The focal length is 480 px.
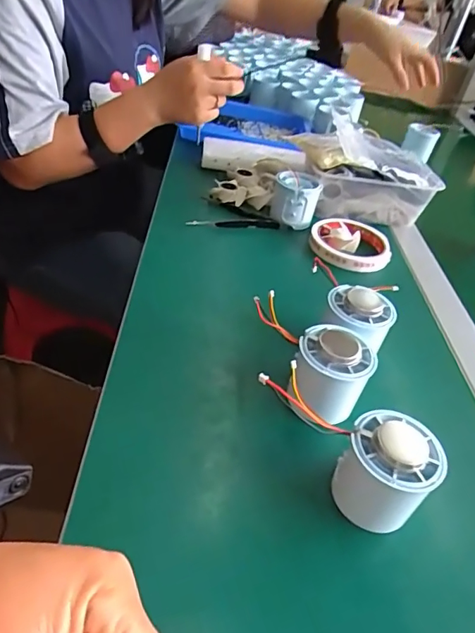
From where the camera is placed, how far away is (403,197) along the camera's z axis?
1.933ft

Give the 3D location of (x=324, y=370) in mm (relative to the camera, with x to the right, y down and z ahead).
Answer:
(58, 36, 321)

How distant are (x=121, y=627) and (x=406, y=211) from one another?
21.98 inches

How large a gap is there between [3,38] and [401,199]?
49.8cm

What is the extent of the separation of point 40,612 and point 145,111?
1.869 ft

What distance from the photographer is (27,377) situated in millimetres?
769

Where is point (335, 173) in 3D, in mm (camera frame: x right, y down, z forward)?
(114, -167, 561)

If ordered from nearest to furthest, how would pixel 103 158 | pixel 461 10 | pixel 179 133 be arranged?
pixel 103 158, pixel 179 133, pixel 461 10

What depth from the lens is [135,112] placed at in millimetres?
608

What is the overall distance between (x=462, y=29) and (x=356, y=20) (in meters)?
0.841

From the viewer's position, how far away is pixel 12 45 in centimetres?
54.8

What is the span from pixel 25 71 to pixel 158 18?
1.073ft

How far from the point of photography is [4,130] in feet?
1.894

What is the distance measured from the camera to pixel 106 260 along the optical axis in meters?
0.756

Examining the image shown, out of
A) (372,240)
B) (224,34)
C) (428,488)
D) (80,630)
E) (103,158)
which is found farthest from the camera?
(224,34)

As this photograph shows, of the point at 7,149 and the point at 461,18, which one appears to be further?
the point at 461,18

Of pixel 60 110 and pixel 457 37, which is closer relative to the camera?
pixel 60 110

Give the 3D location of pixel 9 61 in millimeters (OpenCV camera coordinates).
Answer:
(-265, -297, 557)

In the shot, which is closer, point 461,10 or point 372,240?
point 372,240

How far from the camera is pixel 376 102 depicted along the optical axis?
1.112m

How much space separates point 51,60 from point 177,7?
33.3 centimetres

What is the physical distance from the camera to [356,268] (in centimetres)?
52.0

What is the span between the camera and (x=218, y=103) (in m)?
0.612
